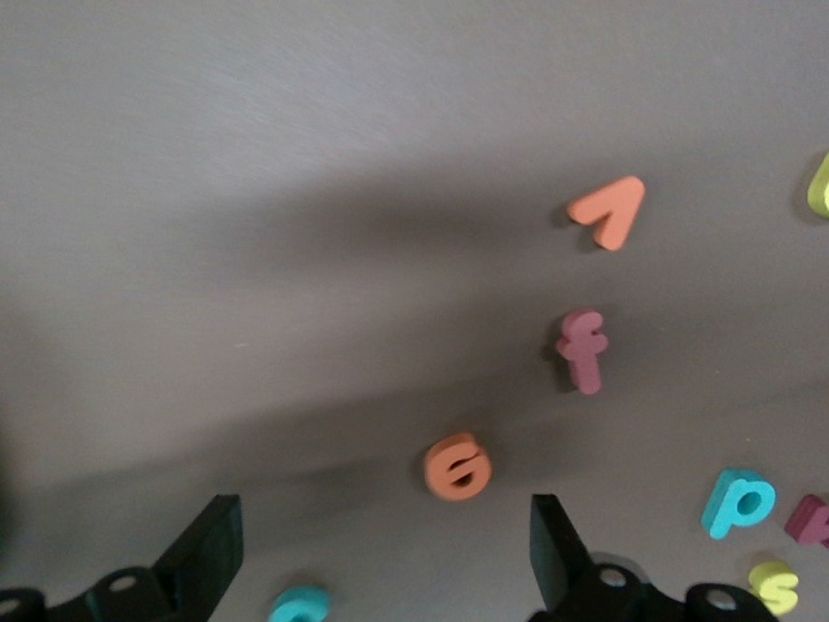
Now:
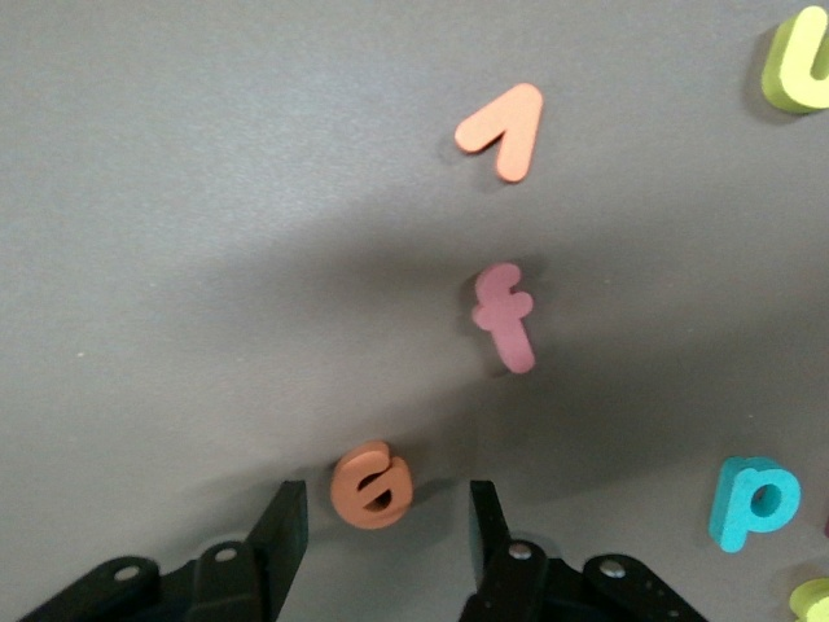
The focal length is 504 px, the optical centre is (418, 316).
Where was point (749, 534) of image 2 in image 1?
[731, 526]
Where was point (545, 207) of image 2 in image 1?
[627, 270]
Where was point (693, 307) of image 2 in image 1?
[723, 356]
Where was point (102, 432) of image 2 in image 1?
[250, 407]
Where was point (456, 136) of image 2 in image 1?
[573, 210]
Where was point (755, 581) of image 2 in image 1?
[728, 559]
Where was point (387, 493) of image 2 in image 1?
[470, 475]
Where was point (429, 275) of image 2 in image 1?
[529, 312]
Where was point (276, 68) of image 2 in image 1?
[438, 137]
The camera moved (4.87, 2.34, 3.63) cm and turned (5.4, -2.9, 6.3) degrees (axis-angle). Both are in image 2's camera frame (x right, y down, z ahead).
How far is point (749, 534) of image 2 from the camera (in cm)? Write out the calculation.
Same point in image 1: (731, 526)
Lens distortion: small
With the camera's turn undone = (731, 526) rotated by (-5.4, 2.9, -6.3) degrees = (808, 552)
Shift in x = 808 - 749 = 59 px
Pixels from centre = 808 - 418 = 390 px
Depth = (focal length · move right - pixels from centre · move ahead) / shift = (504 · 4.87 - 390 · 3.63) / 59 = (2454.48 - 1415.7) / 59 = 1038.78 / 59 = 17.6 cm
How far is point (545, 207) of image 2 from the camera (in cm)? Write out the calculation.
Same point in image 1: (627, 270)
Lens distortion: small
With the camera's turn undone = (627, 270) rotated by (-5.4, 2.9, -6.3) degrees = (652, 293)
Shift in x = 652 - 545 = 107 px
Pixels from centre = 652 - 418 = 234 px
Depth = (focal length · move right - pixels from centre · move ahead) / shift = (504 · 4.87 - 234 · 3.63) / 107 = (2454.48 - 849.42) / 107 = 1605.06 / 107 = 15.0 cm
